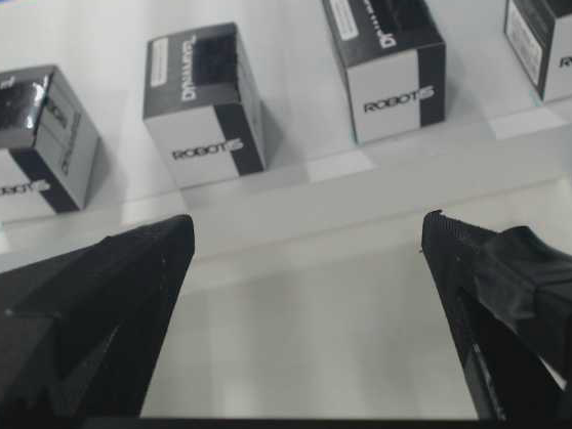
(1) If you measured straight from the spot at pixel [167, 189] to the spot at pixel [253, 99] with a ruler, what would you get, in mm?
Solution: 67 millimetres
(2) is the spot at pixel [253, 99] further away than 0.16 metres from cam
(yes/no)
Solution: yes
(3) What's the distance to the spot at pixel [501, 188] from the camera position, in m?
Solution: 0.368 metres
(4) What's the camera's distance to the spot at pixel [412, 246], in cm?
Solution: 39.8 centimetres
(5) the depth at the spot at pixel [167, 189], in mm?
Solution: 359 millimetres
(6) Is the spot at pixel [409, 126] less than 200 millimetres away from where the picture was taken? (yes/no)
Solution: no
